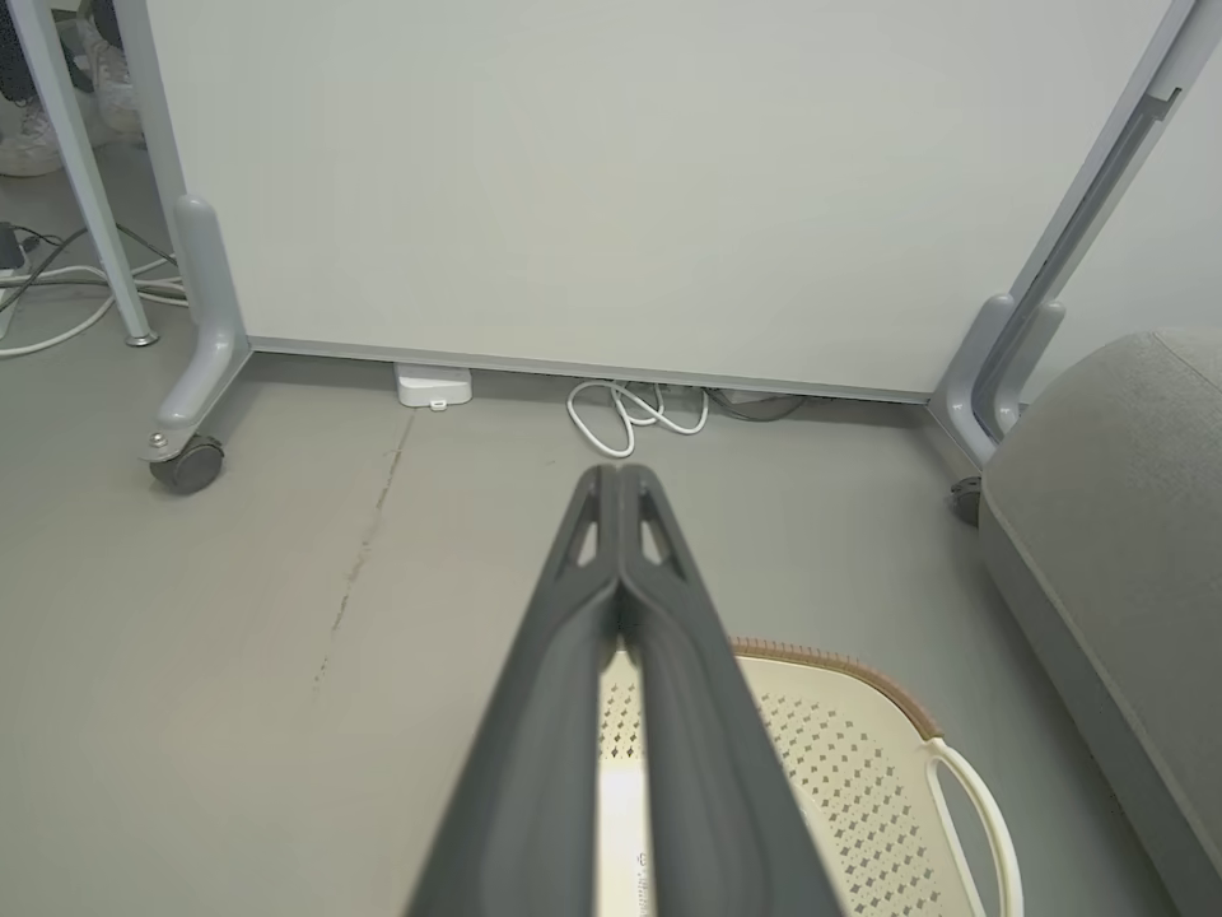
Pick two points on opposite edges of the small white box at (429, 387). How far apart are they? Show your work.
Real size ≈ 9.2 cm
Edge pixels: (397, 385), (471, 391)
Apparent size = √((471 - 397)² + (391 - 385)²) = 74 px
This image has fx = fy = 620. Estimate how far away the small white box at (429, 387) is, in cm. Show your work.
Depth = focal length × real size / apparent size = 620 × 9.2 / 74 = 77.1 cm
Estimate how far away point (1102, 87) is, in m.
0.630
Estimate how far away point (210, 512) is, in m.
0.624
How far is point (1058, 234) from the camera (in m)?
0.743
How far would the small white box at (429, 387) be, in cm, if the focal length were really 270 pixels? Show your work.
Depth = focal length × real size / apparent size = 270 × 9.2 / 74 = 33.6 cm
